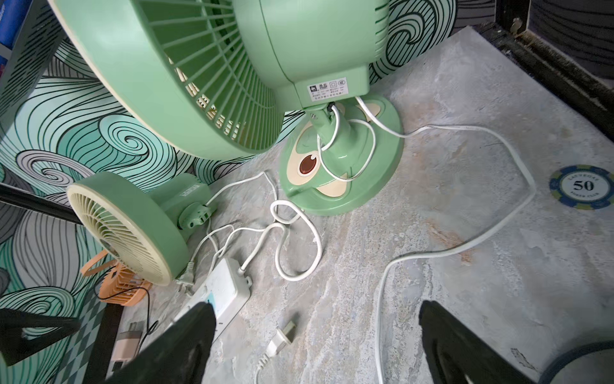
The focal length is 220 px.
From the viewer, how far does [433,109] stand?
12.58 inches

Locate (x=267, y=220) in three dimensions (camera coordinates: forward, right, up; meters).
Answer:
(0.410, -0.085, -0.054)

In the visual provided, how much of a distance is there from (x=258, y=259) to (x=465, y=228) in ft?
1.000

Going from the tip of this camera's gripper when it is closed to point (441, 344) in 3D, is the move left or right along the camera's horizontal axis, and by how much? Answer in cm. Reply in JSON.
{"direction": "right", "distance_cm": 4.7}

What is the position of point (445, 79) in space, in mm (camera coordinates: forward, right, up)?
(332, 206, 158)

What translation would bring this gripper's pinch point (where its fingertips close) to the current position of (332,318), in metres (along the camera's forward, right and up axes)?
(0.167, 0.024, -0.096)

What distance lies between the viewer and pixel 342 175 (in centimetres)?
31.9

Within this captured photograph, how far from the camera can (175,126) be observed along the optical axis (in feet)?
0.498

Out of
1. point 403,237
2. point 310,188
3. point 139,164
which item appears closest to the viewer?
point 403,237

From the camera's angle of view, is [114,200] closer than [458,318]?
No

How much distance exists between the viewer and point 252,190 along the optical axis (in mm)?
482

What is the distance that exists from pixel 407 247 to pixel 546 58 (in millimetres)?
317

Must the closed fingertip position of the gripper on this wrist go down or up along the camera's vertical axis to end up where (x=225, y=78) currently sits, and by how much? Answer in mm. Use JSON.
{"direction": "up", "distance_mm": 127}

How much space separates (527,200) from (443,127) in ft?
0.417

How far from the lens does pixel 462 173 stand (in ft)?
0.839

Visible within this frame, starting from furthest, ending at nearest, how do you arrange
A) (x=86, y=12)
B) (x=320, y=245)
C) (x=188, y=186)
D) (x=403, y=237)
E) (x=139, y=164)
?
(x=139, y=164) → (x=188, y=186) → (x=320, y=245) → (x=403, y=237) → (x=86, y=12)

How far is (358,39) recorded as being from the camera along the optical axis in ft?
0.556

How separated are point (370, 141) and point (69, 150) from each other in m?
0.704

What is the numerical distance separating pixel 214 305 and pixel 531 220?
41.3 cm

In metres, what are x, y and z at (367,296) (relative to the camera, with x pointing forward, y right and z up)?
(0.252, 0.065, -0.116)

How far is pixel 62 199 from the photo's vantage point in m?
0.660

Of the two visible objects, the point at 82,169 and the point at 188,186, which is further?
the point at 82,169

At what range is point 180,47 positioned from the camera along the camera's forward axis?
127 mm

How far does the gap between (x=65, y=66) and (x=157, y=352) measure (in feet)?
1.830

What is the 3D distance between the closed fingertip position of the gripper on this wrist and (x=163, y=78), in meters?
0.145

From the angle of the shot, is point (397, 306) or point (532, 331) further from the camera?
point (397, 306)

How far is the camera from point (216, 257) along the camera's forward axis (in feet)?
1.415
